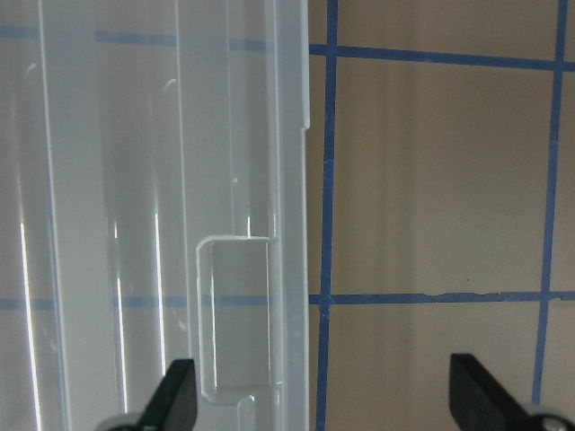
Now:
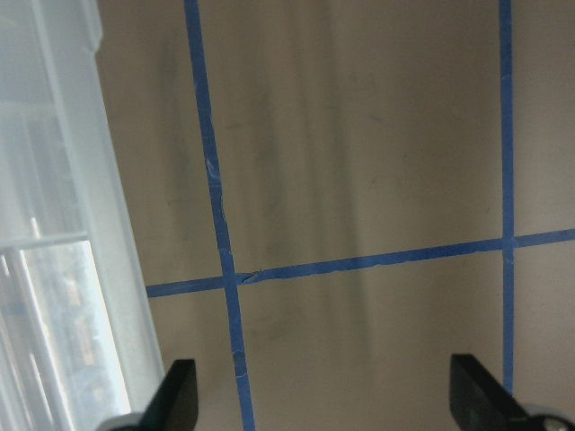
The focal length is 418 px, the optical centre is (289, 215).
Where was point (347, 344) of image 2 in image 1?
hidden
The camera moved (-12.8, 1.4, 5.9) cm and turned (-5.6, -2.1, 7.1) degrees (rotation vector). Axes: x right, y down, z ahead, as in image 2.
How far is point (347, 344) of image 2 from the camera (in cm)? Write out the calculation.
Match in image 1: hidden, so can't triangulate
Depth ~ 35.6 cm
